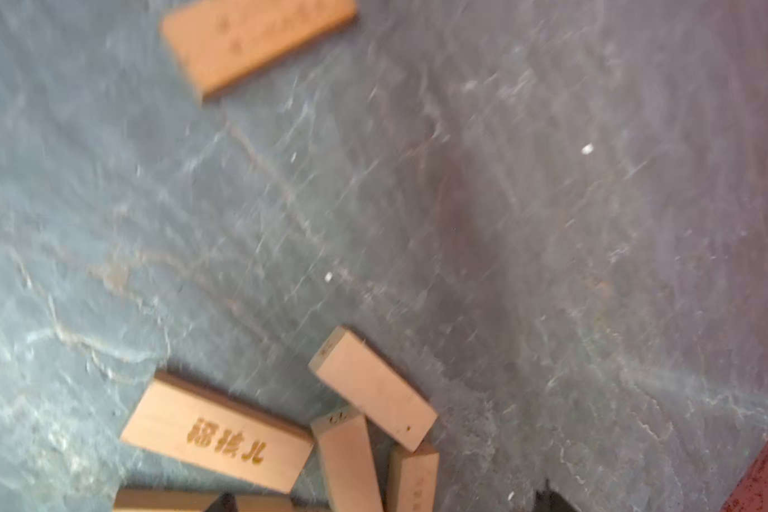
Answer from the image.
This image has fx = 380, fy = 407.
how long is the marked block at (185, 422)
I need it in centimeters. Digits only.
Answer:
7
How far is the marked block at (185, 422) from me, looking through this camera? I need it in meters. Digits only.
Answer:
0.15
